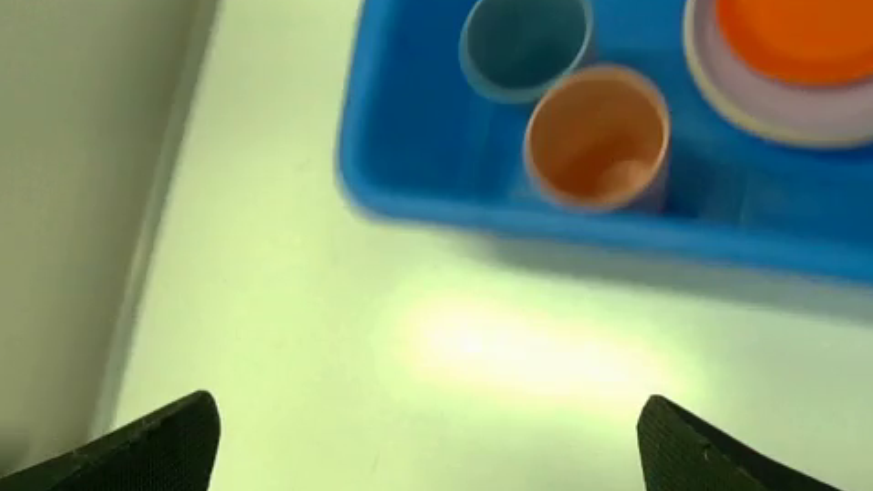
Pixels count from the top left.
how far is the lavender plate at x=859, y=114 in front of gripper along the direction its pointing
32.2 cm
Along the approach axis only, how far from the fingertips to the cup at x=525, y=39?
40.6 cm
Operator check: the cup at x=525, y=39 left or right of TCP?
Right
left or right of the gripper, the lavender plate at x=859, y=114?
Right
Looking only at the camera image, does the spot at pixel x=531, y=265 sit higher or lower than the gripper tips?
Higher
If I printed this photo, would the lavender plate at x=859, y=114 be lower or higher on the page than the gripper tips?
Higher
